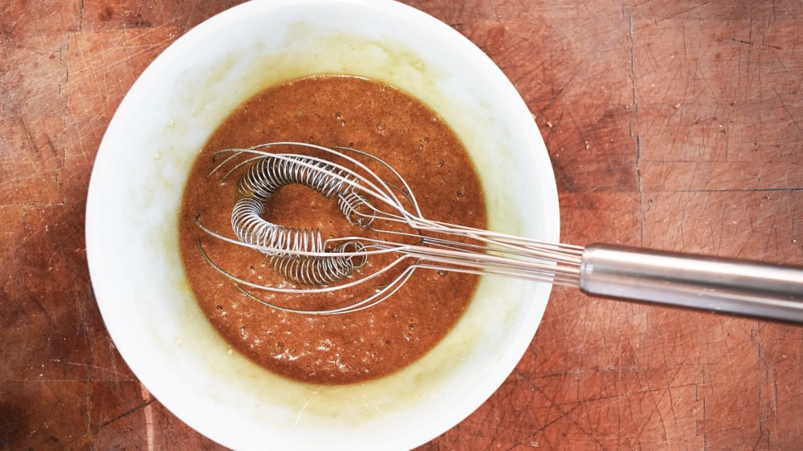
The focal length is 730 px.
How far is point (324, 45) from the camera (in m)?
0.268
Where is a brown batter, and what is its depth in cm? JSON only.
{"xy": [307, 208], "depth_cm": 28.3}
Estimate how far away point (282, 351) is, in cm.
28.5
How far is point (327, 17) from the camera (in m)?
0.252
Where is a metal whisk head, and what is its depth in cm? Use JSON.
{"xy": [368, 216], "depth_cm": 26.5}
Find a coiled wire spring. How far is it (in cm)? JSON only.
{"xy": [291, 236], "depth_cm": 27.3}
